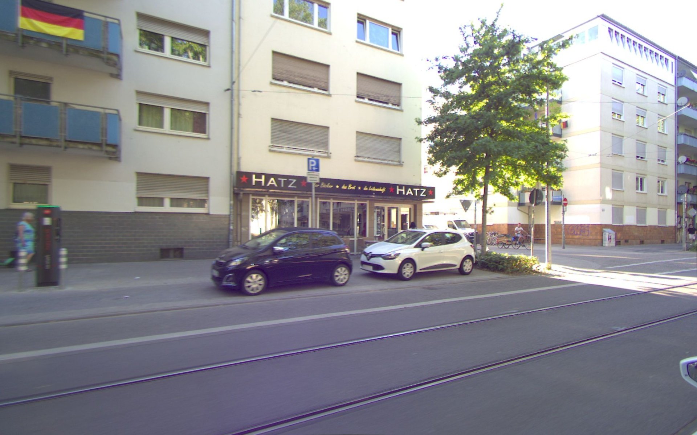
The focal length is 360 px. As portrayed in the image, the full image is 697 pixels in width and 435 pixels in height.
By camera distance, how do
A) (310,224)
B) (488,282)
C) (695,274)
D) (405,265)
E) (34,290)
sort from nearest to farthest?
(34,290) < (488,282) < (405,265) < (695,274) < (310,224)

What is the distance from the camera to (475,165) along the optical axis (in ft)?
52.1

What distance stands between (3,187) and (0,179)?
0.25 metres

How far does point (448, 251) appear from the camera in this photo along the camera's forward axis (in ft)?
37.6

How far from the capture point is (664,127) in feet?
111

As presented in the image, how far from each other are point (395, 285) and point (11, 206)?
39.1 ft

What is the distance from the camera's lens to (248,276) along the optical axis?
7920 millimetres

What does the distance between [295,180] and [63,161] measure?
7780 millimetres

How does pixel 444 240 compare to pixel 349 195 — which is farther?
pixel 349 195

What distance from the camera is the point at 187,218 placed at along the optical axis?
13433 mm

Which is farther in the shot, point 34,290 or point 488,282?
point 488,282

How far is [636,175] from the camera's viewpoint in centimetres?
3141

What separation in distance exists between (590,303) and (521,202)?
27.3 meters

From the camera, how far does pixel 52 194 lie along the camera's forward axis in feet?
37.7

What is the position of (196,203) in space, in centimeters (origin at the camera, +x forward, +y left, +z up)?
(1384, 601, 63)

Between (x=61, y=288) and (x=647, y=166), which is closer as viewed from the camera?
(x=61, y=288)

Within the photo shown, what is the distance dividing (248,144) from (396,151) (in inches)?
296

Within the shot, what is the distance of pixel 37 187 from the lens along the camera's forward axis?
11.5 metres

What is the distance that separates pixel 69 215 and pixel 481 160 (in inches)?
587

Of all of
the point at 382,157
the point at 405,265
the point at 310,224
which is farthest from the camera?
the point at 382,157

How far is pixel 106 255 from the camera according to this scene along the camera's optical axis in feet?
40.0

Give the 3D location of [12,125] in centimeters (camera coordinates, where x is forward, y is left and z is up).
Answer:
(1000, 948, 255)

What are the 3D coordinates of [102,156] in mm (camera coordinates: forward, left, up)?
(12129, 8427, 2073)
